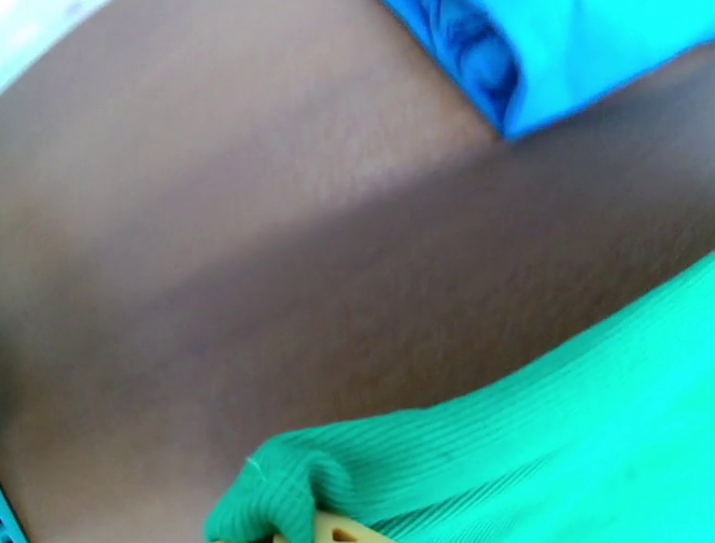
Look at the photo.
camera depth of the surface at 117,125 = 16 cm
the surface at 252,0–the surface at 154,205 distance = 10 cm
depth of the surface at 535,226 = 16 cm
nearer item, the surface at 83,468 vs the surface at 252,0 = the surface at 83,468
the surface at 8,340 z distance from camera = 15 cm
